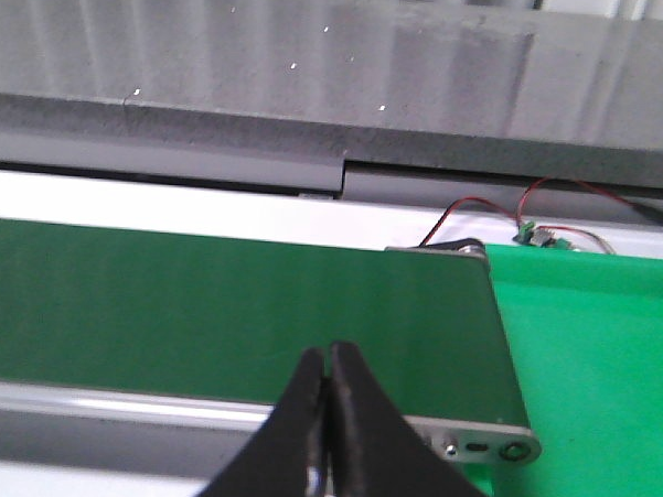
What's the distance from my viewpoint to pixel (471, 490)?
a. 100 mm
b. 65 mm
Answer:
b
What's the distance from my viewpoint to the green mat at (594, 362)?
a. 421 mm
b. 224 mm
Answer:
a
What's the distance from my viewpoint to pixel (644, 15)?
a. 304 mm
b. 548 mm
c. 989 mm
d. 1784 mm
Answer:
c
